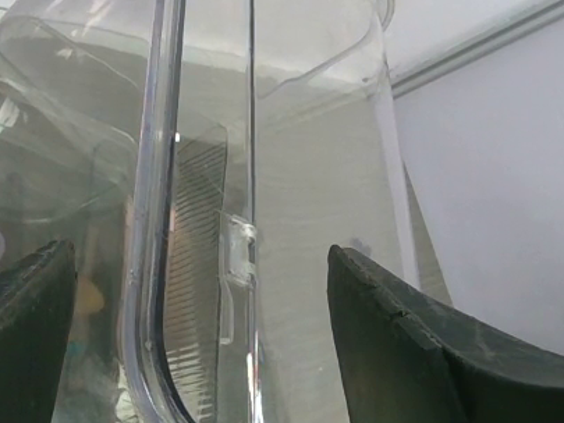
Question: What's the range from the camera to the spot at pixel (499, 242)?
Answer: 1003 millimetres

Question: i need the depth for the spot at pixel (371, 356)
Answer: 112 millimetres

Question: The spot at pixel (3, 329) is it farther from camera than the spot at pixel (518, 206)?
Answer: no

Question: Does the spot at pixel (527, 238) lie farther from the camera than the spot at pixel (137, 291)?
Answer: yes

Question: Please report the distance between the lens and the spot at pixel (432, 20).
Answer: 868 millimetres

